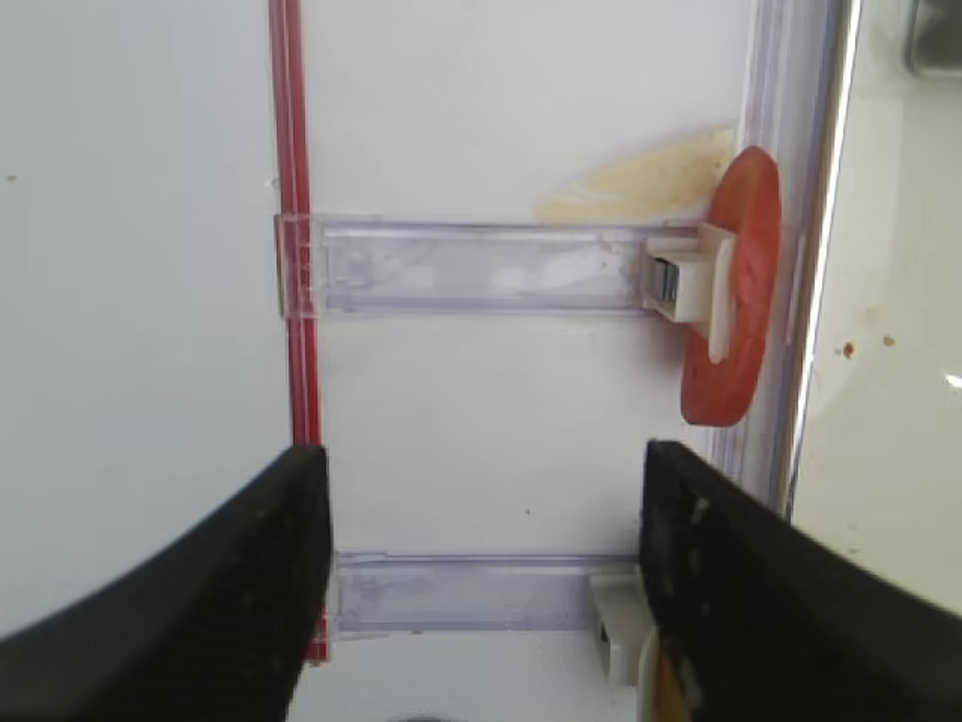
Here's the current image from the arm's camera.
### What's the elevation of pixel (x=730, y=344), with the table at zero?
around 51 millimetres

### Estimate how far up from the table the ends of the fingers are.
around 163 millimetres

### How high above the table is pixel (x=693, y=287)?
around 43 millimetres

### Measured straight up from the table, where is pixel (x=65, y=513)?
around 0 millimetres

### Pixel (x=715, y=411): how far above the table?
around 48 millimetres

